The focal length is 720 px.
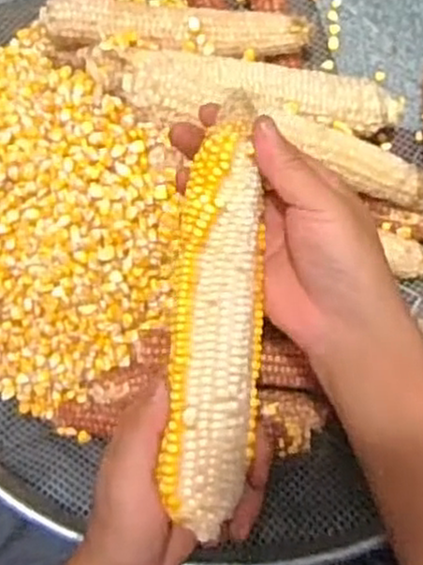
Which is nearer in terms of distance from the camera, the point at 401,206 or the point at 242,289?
the point at 242,289

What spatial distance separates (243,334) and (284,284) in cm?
3.6

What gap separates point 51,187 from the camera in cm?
49.8

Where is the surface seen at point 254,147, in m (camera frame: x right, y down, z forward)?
(0.023, -0.073, 0.388)

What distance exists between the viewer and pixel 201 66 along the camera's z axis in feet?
1.68

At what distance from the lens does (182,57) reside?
0.51m

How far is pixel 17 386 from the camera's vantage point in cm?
51.8

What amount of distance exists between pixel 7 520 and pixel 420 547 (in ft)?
0.86

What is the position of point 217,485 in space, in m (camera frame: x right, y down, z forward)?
(0.003, 0.108, 0.400)

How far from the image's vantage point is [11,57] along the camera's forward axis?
552 mm

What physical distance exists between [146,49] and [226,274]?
214 mm

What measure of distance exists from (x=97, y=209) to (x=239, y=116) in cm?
14.1

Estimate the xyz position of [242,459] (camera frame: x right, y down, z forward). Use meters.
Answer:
(0.017, 0.097, 0.412)

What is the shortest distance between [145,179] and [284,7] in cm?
18.4

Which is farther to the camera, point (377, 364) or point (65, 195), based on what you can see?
point (65, 195)

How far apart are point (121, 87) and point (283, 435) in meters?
0.27

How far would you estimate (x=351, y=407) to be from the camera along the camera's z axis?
0.40 m

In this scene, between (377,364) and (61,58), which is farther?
(61,58)

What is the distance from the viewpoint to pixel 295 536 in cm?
49.5

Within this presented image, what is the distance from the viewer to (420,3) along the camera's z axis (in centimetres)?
97.3

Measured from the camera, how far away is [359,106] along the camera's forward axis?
512mm
